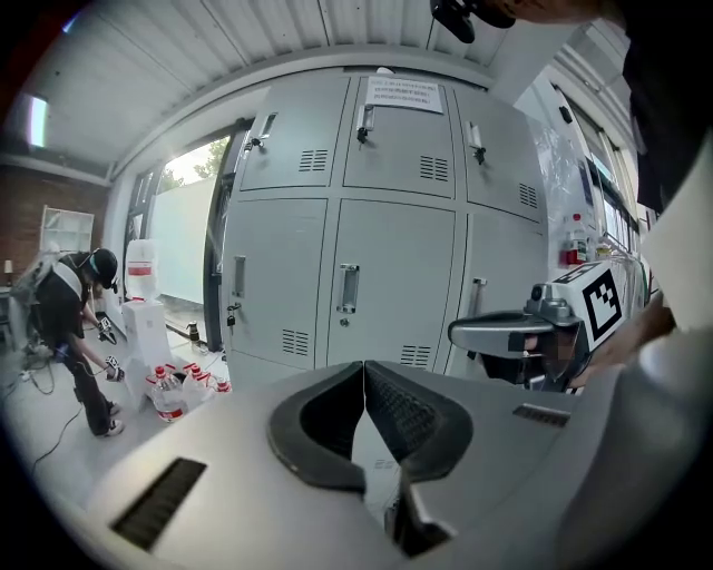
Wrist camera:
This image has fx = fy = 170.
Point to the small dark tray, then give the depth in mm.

I can't tell, because I don't see any small dark tray.

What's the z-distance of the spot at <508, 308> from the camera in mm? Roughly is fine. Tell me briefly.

Close to 334 millimetres.

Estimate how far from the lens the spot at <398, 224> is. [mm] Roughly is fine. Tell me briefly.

Approximately 347 millimetres.

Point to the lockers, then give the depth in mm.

<379, 267>, 358 millimetres

